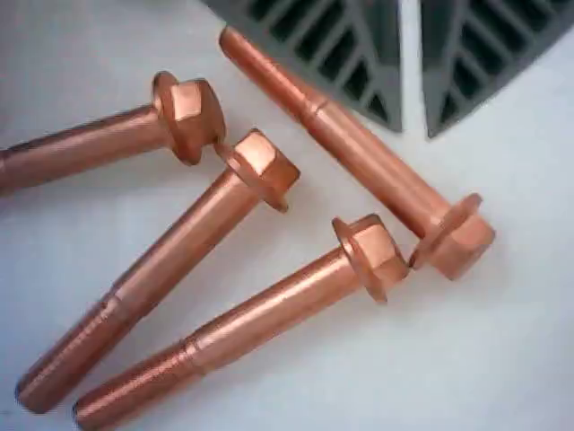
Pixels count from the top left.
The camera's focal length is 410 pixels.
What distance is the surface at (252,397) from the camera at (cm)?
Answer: Close to 20.9 cm.
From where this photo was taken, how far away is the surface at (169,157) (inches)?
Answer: About 7.0 in.
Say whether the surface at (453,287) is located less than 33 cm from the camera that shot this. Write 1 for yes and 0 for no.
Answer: 1
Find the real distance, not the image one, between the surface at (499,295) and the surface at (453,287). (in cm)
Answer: roughly 2.4 cm
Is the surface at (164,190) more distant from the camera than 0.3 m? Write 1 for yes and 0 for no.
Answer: 0
